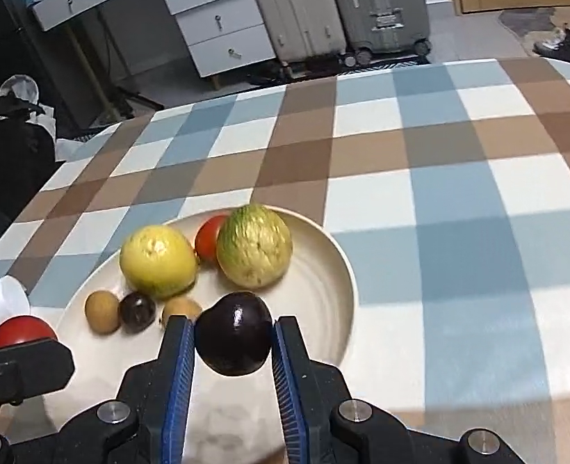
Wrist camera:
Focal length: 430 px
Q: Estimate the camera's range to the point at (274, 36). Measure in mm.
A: 1638 millimetres.
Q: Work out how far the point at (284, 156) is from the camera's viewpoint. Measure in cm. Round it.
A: 38 centimetres, roughly.
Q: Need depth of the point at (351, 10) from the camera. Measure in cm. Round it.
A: Approximately 150 centimetres.
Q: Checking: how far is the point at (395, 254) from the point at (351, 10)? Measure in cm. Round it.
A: Around 153 centimetres.
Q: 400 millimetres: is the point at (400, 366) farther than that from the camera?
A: no
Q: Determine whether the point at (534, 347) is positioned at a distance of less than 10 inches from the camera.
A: yes
